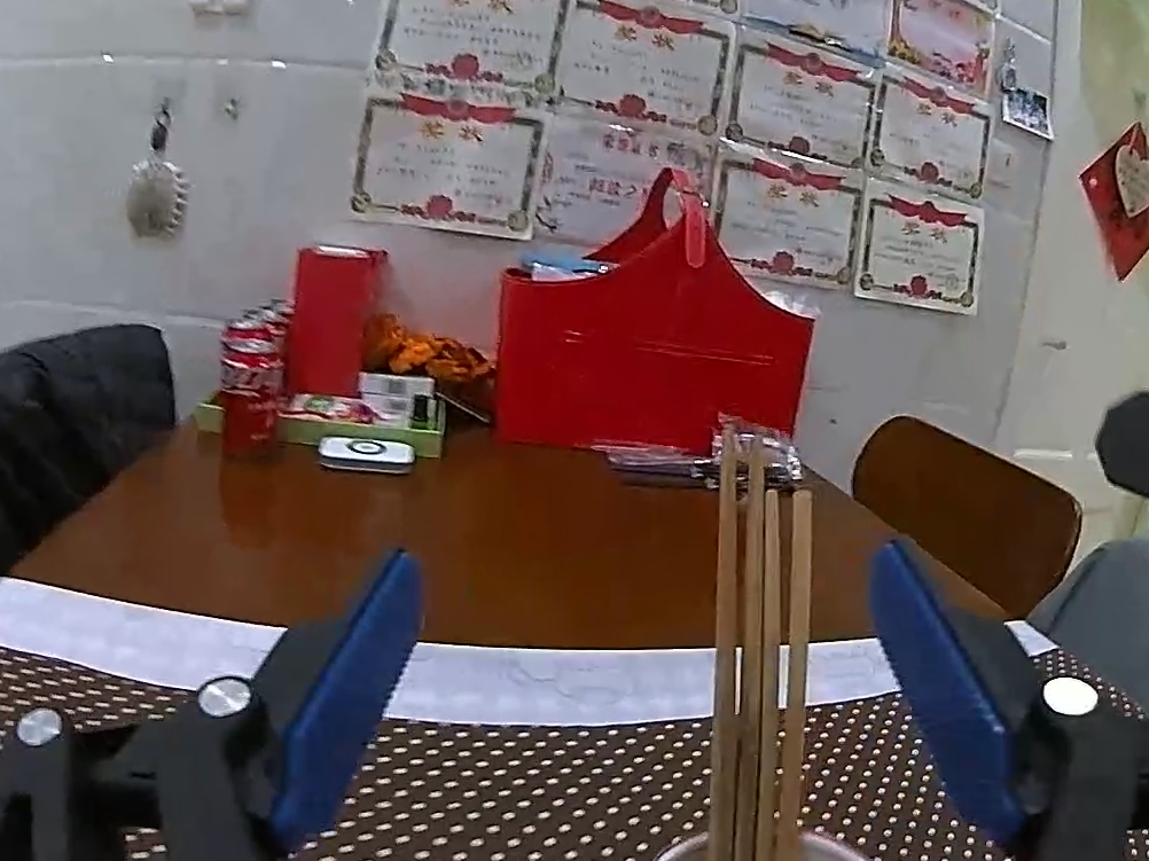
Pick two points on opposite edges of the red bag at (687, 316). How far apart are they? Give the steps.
Physical size: about 42.0 cm
Edge pixels: (499, 303), (813, 325)
Apparent size = sqrt((813 - 499)^2 + (325 - 303)^2) = 315 px
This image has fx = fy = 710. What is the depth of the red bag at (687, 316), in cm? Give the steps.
Depth = focal length * physical size / apparent size = 710 * 42.0 / 315 = 94.7 cm
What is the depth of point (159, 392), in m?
0.70
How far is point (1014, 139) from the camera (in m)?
1.22
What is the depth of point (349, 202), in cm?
94.9
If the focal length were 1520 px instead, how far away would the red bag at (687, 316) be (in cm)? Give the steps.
Depth = focal length * physical size / apparent size = 1520 * 42.0 / 315 = 202.7 cm
